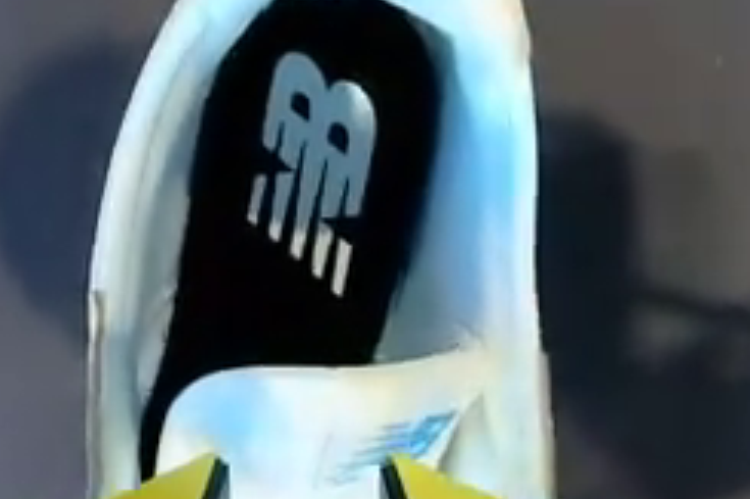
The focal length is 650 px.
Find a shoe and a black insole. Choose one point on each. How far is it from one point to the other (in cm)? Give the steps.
Shoe: pixel (316, 228), depth ≈ 16.6 cm
Black insole: pixel (322, 105), depth ≈ 16.1 cm
Gap across the image ≈ 3.1 cm
Depth gap = 16.6 − 16.1 = 0.5 cm
Straight-line distance = √(gap across the image² + depth gap²) = √(3.1² + 0.5²) = 3.1 cm
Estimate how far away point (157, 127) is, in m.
0.122
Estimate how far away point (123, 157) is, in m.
0.123
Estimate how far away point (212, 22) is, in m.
0.111
